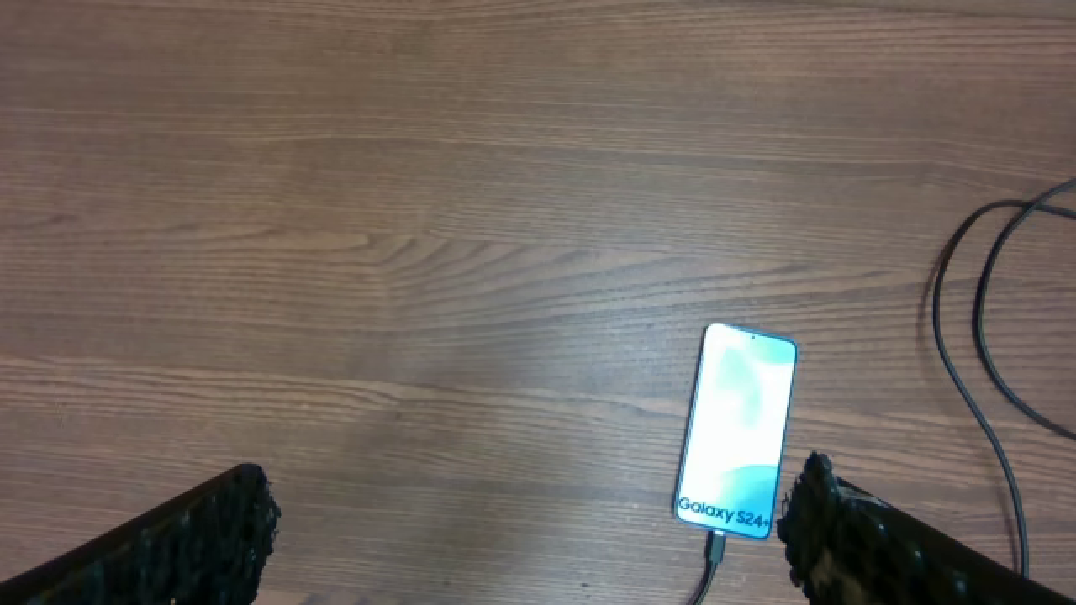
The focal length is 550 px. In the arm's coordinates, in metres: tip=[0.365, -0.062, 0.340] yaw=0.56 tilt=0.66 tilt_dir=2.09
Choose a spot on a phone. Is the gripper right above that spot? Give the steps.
Phone: at (733, 444)
Spot straight below the gripper: (521, 435)
Gap right in the picture ≈ 0.167 m
Gap up in the picture ≈ -0.007 m
Picture right, in the arm's axes = (cos(yaw), sin(yaw)) = (cos(0.56), sin(0.56)) = (0.847, 0.531)
Picture up, in the arm's axes = (-sin(yaw), cos(yaw)) = (-0.531, 0.847)
Move = gap right × picture right + gap up × picture up = 0.167 × (0.847, 0.531) + (-0.007) × (-0.531, 0.847) = (0.145, 0.083) m
Target = tip + move = (0.365, -0.062) + (0.145, 0.083) = (0.510, 0.021) m
Length of the move = √(0.145² + 0.083²) = 0.167 m
Lined up (within 0.02 m)? 0.167 ≥ 0.02, so no
